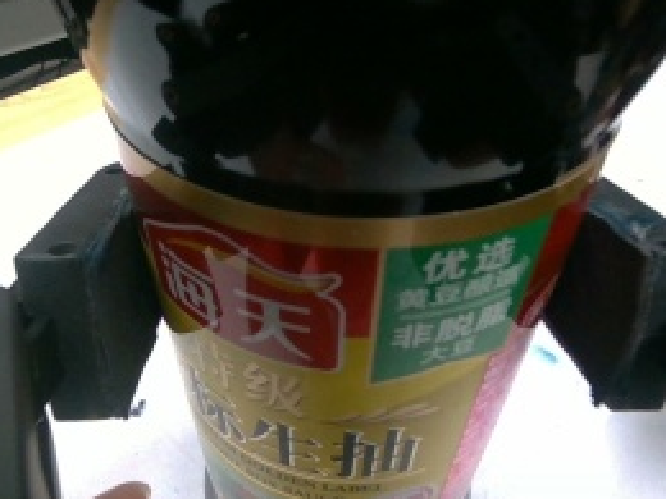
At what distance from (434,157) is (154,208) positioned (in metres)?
0.035

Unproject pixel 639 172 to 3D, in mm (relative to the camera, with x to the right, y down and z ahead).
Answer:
(153, -39, 282)

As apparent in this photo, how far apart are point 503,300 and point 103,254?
0.054m

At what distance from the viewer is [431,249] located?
6.1 cm

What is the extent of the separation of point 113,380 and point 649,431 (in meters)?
0.167

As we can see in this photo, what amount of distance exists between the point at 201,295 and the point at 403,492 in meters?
0.051

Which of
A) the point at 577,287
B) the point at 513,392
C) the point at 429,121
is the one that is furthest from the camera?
the point at 513,392

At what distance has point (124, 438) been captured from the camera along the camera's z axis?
171 millimetres

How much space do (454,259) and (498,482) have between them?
126mm

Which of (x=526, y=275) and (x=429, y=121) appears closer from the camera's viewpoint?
(x=429, y=121)

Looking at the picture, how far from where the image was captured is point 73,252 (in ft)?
0.246

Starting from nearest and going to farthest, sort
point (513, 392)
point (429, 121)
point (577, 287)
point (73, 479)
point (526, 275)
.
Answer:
point (429, 121)
point (526, 275)
point (577, 287)
point (73, 479)
point (513, 392)

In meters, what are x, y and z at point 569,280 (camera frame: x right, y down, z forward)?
(0.040, 0.005, 0.095)

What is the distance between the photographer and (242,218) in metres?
0.060

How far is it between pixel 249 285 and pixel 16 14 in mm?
1738

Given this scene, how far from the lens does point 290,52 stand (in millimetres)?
46

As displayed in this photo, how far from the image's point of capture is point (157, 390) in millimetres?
184

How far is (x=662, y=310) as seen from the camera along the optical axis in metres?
0.081

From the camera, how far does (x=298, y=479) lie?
92 millimetres

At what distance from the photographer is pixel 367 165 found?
0.174ft

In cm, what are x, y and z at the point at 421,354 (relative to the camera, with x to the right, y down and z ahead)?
(1.1, 1.3, 7.2)

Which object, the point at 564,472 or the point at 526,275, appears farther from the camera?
the point at 564,472
